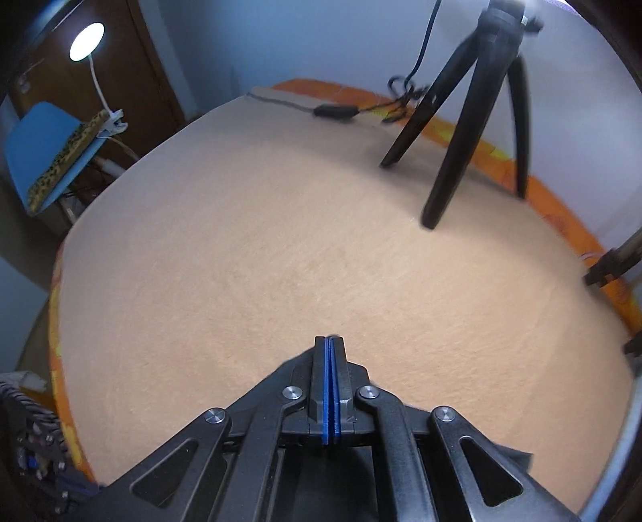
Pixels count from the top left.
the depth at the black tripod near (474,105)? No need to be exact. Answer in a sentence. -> The camera is 101 millimeters from the black tripod near (474,105).
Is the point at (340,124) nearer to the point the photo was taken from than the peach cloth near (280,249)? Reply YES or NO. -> NO.
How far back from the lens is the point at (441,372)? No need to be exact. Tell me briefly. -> Around 127 millimeters.
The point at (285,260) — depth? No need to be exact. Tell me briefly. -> Maybe 174 millimeters.
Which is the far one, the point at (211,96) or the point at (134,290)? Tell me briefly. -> The point at (211,96).
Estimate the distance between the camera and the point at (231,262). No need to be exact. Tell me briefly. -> Maybe 179 millimeters.
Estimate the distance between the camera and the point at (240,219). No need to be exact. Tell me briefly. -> 198 millimeters from the camera.
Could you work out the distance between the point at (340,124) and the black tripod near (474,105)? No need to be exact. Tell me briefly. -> Somewhere around 179 millimeters.
